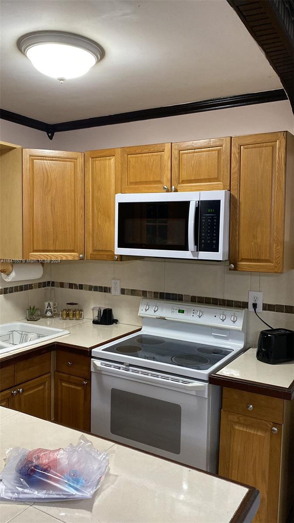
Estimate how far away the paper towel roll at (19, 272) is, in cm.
311.3
